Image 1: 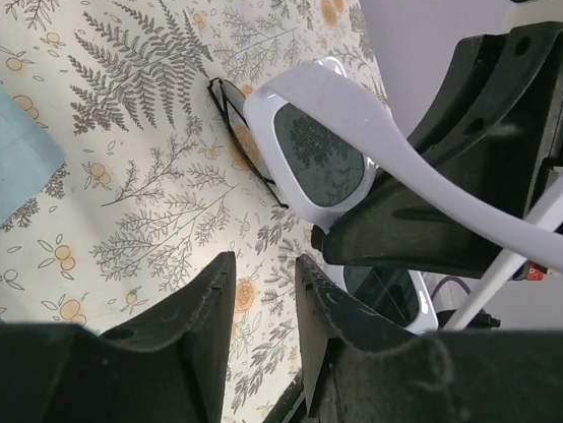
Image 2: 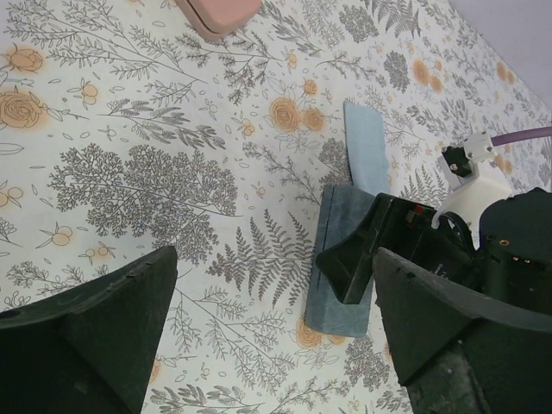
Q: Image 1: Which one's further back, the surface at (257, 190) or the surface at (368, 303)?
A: the surface at (257, 190)
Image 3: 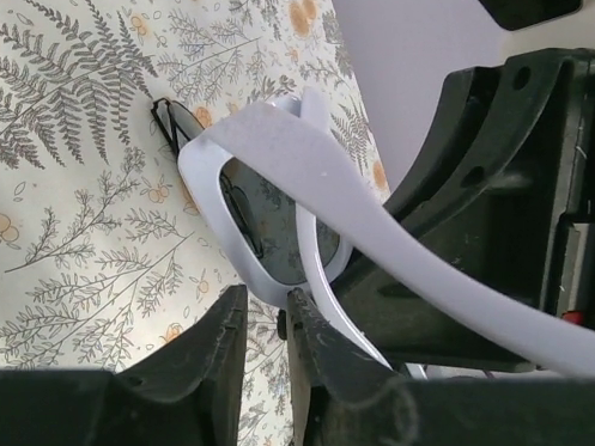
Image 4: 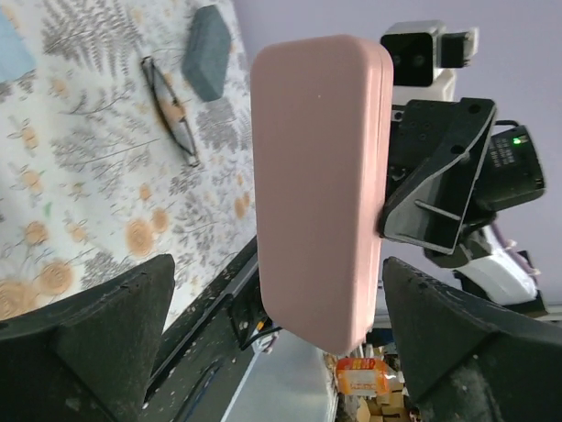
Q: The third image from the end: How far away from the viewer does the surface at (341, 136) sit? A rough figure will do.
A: around 418 mm
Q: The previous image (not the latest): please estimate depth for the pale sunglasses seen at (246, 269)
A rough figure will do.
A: around 154 mm
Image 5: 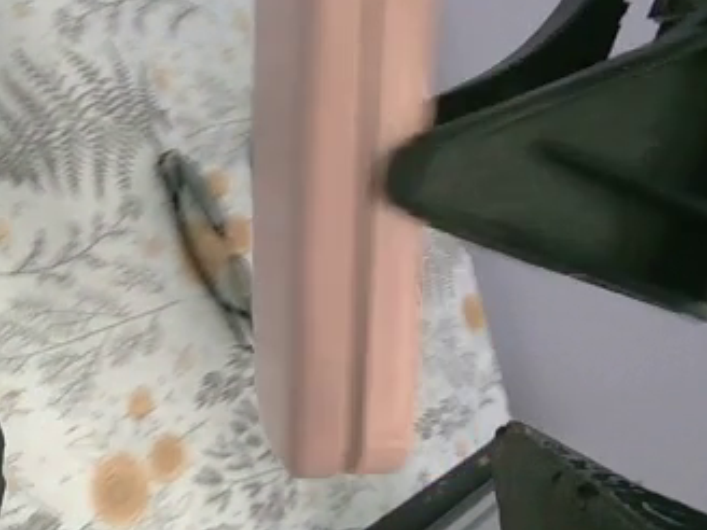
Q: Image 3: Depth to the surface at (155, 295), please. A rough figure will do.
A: around 305 mm
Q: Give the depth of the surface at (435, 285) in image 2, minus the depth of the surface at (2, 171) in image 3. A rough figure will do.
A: -136 mm
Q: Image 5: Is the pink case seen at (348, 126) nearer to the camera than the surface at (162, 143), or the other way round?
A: the pink case seen at (348, 126)
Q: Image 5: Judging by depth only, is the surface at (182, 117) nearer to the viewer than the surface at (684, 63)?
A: no
